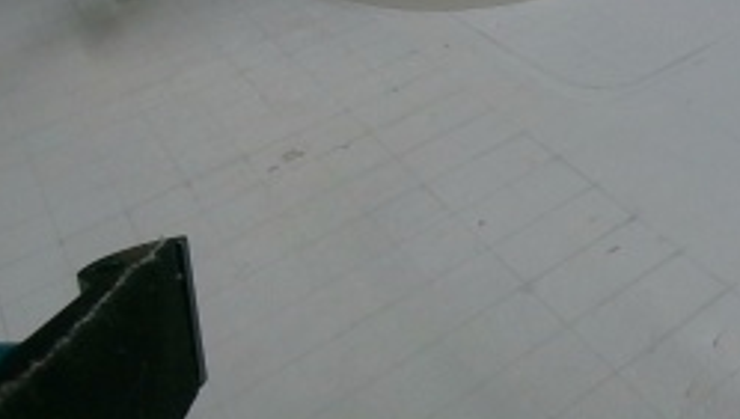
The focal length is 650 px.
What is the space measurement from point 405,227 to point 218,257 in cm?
6.4

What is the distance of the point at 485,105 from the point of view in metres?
0.264

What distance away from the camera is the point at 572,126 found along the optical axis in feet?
0.811

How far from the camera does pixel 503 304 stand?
192 millimetres

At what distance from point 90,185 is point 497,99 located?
16.6 centimetres

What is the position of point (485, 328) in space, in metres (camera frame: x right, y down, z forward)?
(0.034, 0.035, 0.187)

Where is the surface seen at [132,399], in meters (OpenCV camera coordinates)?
(-0.028, 0.023, 0.080)

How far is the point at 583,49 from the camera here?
11.18 inches

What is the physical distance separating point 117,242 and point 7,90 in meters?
0.139

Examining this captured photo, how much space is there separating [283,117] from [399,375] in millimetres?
138

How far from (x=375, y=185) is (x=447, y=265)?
48 mm

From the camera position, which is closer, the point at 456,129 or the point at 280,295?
the point at 280,295

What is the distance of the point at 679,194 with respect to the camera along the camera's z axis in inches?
8.38

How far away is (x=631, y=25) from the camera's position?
0.293 meters

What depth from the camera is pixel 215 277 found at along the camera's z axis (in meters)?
0.219

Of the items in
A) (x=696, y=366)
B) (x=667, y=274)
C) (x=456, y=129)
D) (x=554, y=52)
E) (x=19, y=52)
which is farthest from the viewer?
(x=19, y=52)

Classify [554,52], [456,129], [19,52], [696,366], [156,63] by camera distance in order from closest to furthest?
[696,366]
[456,129]
[554,52]
[156,63]
[19,52]

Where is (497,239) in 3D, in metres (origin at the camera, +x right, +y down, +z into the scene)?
(0.043, 0.010, 0.211)

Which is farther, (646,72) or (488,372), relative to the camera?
(646,72)

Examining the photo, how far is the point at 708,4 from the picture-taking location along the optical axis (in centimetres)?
29.6

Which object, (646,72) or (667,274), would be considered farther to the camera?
(646,72)

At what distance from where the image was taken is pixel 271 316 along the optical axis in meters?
0.203

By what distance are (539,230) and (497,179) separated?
0.094 feet
